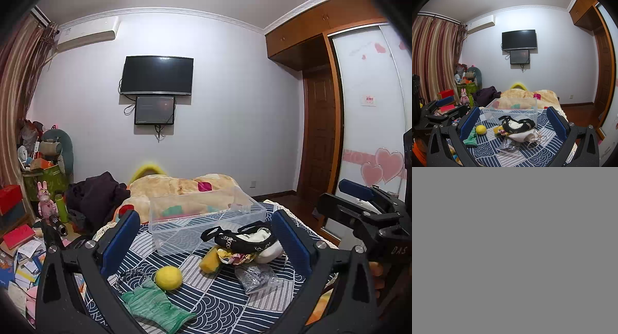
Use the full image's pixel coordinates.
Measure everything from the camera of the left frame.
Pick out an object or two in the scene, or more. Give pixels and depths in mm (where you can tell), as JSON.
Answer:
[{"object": "white cloth bag", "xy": [267, 253], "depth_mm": 213}, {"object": "yellow ball", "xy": [168, 278], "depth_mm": 205}, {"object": "blue-and-white patterned bedspread", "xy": [226, 295], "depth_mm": 196}, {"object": "clear plastic bin", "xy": [206, 221]}, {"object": "green knit glove", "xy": [157, 307]}]

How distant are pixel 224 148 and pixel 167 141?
2.097ft

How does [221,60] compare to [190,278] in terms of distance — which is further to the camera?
[221,60]

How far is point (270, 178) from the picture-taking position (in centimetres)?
210.5

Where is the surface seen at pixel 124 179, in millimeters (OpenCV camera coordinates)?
(-865, 136, 1512)

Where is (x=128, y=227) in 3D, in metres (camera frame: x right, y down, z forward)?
(-0.051, 0.040, 0.089)

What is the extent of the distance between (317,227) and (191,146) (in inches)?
62.14

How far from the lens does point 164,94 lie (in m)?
1.418

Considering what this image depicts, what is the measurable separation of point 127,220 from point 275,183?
7.678 feet

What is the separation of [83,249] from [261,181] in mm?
2172

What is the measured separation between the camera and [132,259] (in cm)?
27.0

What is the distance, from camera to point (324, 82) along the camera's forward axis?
4.925ft

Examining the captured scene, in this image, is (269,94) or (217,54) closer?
(217,54)

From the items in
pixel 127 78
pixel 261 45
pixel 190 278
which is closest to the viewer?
pixel 190 278

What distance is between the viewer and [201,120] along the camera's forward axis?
164.7 cm

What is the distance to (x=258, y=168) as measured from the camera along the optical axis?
6.569ft

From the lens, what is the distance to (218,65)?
5.132ft

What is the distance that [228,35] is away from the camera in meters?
1.502
